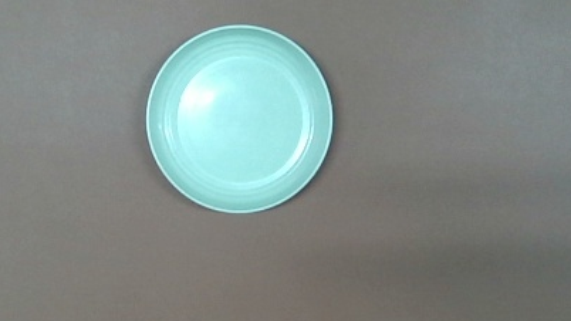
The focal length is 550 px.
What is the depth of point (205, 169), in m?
0.617
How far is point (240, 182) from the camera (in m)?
0.617
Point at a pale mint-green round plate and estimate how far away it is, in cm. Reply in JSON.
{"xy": [239, 114], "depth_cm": 60.9}
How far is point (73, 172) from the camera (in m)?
0.633
